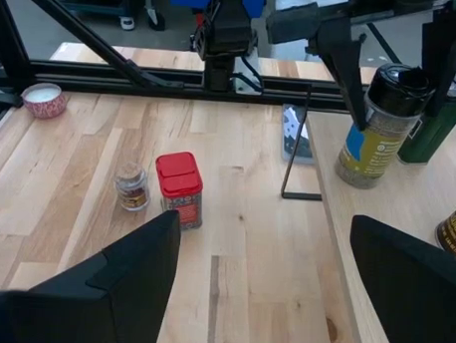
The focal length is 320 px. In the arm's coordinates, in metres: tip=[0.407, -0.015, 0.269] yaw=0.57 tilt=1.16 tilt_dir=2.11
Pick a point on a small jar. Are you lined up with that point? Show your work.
Small jar: at (130, 178)
Going straight down, the gripper lands: below the image
Gap right in the image ≈ -0.128 m
Gap up in the image ≈ 0.215 m
Image right, in the arm's axes = (cos(yaw), sin(yaw)) = (cos(0.57), sin(0.57)) = (0.842, 0.540)
Image up, in the arm's axes = (-sin(yaw), cos(yaw)) = (-0.540, 0.842)
Move = gap right · image right + gap up · image up = -0.128 · (0.842, 0.540) + 0.215 · (-0.540, 0.842) = (-0.224, 0.112) m
New position = tip + move = (0.407, -0.015) + (-0.224, 0.112) = (0.183, 0.097) m
Distance to move = √((-0.224)² + 0.112²) = 0.250 m
Lined up (within 0.02 m)? 0.250 ≥ 0.02, so no
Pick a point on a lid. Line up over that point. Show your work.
Lid: at (177, 169)
Going straight down, the gripper lands: below the image
Gap right in the image ≈ -0.069 m
Gap up in the image ≈ 0.213 m
Image right, in the arm's axes = (cos(yaw), sin(yaw)) = (cos(0.57), sin(0.57)) = (0.842, 0.540)
Image up, in the arm's axes = (-sin(yaw), cos(yaw)) = (-0.540, 0.842)
Move = gap right · image right + gap up · image up = -0.069 · (0.842, 0.540) + 0.213 · (-0.540, 0.842) = (-0.173, 0.142) m
New position = tip + move = (0.407, -0.015) + (-0.173, 0.142) = (0.234, 0.127) m
Distance to move = √((-0.173)² + 0.142²) = 0.224 m
Already lined up (within 0.02 m)? 0.224 ≥ 0.02, so no
